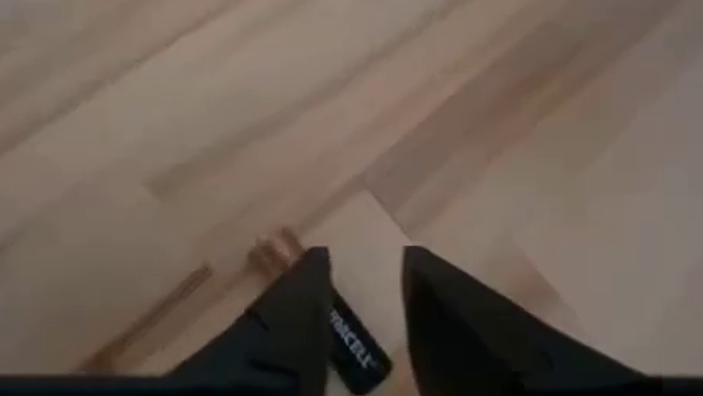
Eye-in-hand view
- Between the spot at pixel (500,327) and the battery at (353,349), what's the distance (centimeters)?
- Approximately 7.0 cm.
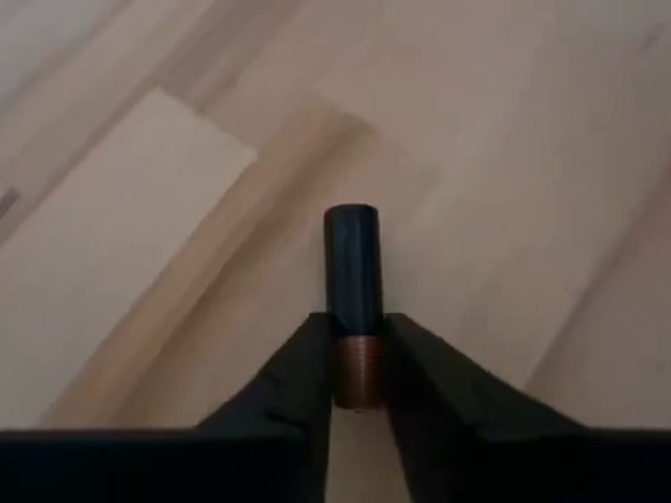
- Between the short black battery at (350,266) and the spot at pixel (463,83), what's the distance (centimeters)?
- Approximately 7.0 cm.
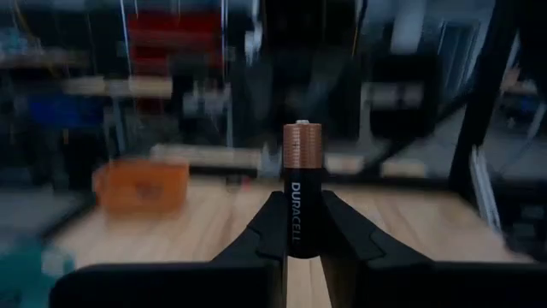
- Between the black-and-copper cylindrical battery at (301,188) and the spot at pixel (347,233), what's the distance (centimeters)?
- Approximately 2.6 cm.
